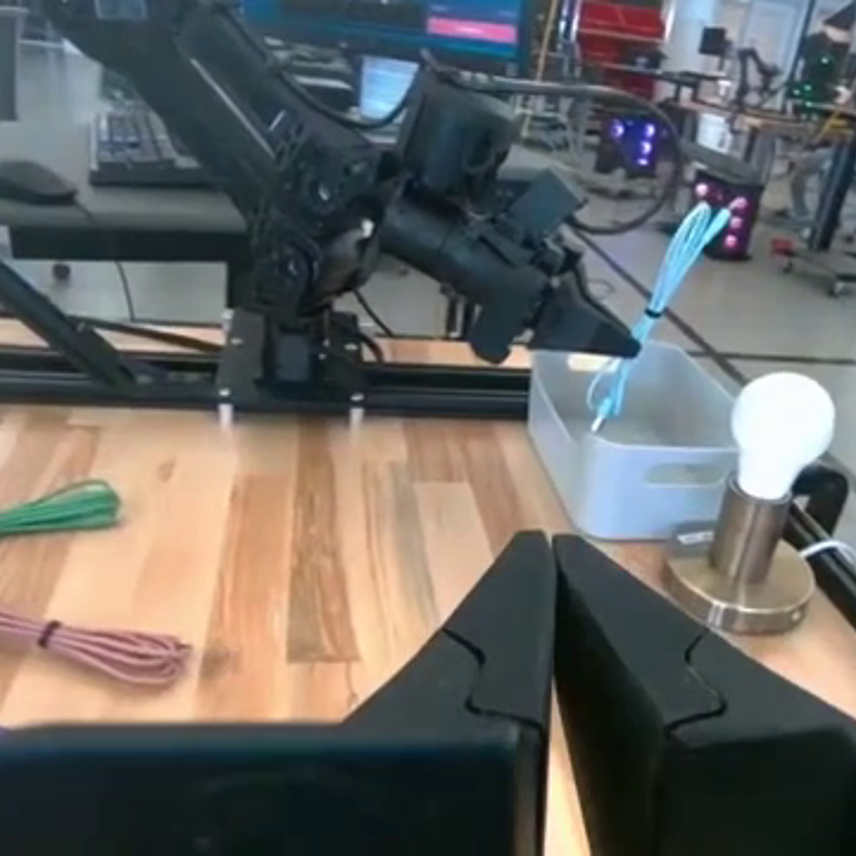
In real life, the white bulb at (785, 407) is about 7.5 centimeters long.
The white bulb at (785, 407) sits 45.1 centimeters from the camera.
